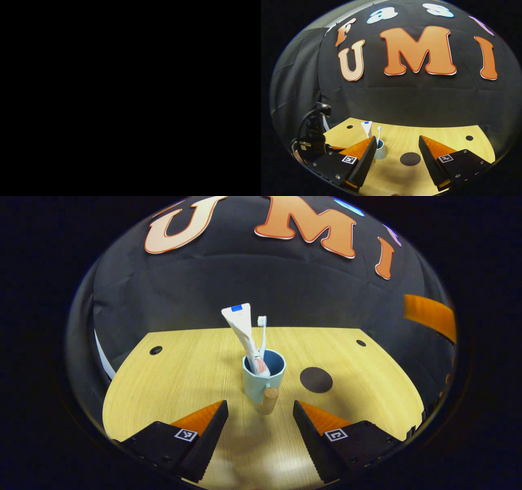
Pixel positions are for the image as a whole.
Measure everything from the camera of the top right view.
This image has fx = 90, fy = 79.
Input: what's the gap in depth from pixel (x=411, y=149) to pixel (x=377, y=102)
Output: roughly 22.6 centimeters
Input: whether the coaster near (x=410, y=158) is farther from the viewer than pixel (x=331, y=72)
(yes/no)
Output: no
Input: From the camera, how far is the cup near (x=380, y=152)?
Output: roughly 30.3 centimeters
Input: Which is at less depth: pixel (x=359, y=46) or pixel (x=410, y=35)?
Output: pixel (x=410, y=35)
